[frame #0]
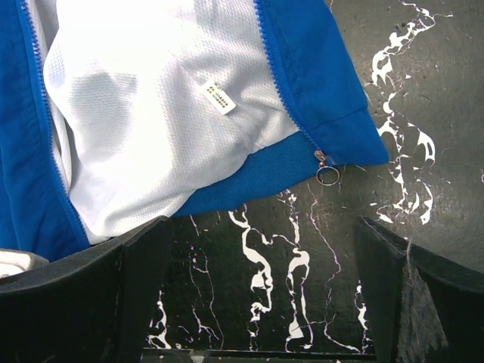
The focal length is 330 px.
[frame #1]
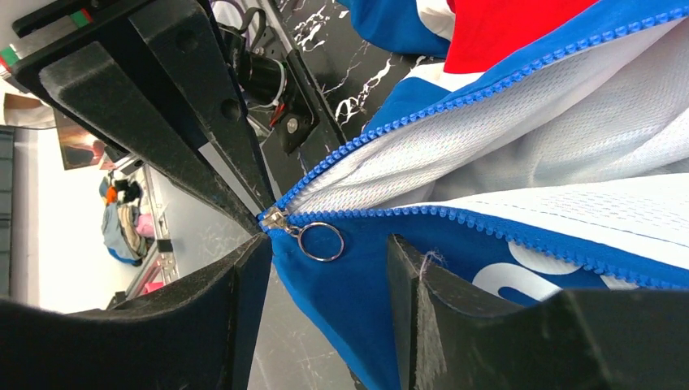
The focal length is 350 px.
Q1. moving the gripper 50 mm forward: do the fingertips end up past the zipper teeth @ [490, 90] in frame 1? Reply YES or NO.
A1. YES.

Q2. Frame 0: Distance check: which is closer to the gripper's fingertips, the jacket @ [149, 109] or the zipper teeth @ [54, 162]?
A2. jacket

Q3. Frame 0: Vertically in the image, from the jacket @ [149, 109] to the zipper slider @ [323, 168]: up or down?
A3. down

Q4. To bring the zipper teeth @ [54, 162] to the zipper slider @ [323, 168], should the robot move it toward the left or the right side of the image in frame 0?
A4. right

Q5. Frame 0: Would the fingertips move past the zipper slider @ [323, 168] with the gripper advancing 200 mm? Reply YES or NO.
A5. YES.

